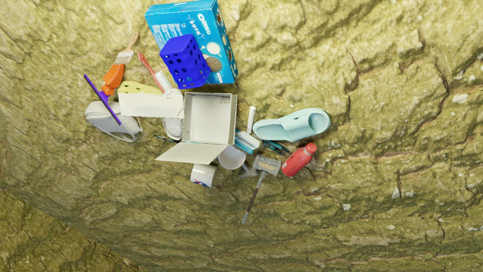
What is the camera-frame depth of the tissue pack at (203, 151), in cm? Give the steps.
Edge pixels: (179, 147), (222, 150)
Real size across the line of sight ≈ 16.5 cm
Size in the image = √((222 − 179)² + (150 − 147)²) = 43 px
Focal length ≈ 350 px
Depth = focal length × real size ÷ size in the image = 350 × 16.5 ÷ 43 = 134.3 cm
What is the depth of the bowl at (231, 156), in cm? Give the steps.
Edge pixels: (239, 150), (223, 167)
Real size across the line of sight ≈ 8.8 cm
Size in the image = √((239 − 223)² + (167 − 150)²) = 23 px
Depth = focal length × real size ÷ size in the image = 350 × 8.8 ÷ 23 = 133.9 cm
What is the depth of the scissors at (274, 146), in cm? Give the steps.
Edge pixels: (263, 139), (287, 152)
Real size across the line of sight ≈ 9.9 cm
Size in the image = √((287 − 263)² + (152 − 139)²) = 27 px
Depth = focal length × real size ÷ size in the image = 350 × 9.9 ÷ 27 = 128.3 cm
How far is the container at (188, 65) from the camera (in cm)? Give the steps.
Edge pixels: (172, 38), (198, 87)
Real size across the line of sight ≈ 14.8 cm
Size in the image = √((198 − 172)² + (87 − 38)²) = 55 px
Depth = focal length × real size ÷ size in the image = 350 × 14.8 ÷ 55 = 94.2 cm
